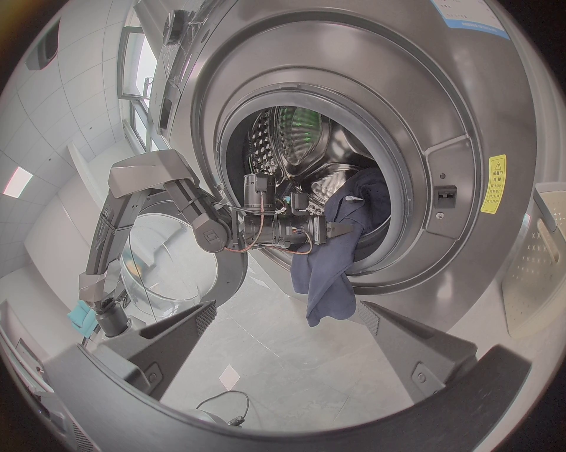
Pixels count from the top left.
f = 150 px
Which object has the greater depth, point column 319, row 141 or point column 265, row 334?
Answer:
point column 265, row 334
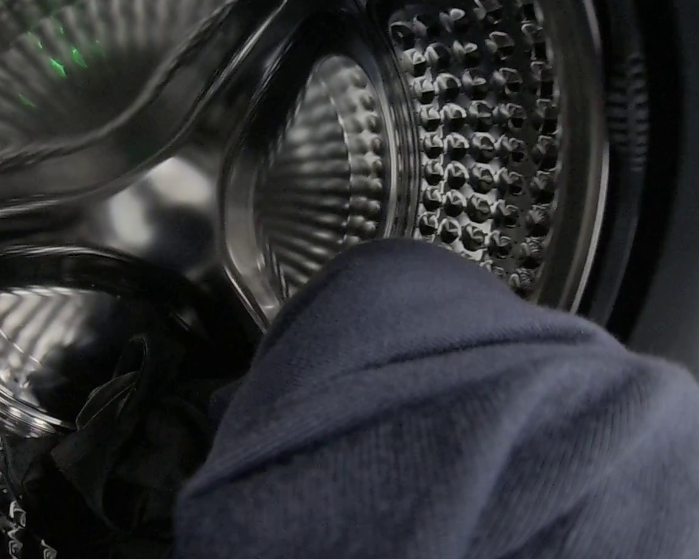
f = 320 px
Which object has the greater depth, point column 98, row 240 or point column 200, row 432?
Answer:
point column 98, row 240
